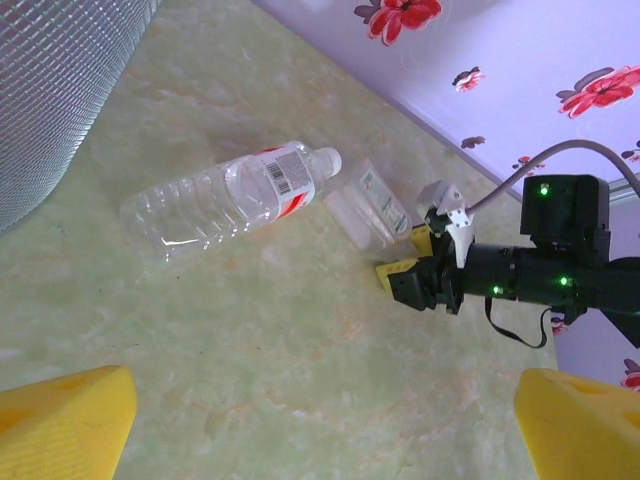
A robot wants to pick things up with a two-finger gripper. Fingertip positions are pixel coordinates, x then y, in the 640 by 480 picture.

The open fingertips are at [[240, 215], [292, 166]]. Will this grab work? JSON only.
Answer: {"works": false, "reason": "too_narrow"}

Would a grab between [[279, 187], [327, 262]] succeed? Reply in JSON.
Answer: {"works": false, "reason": "finger_hits_object"}

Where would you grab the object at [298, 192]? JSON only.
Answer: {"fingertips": [[237, 151], [276, 234]]}

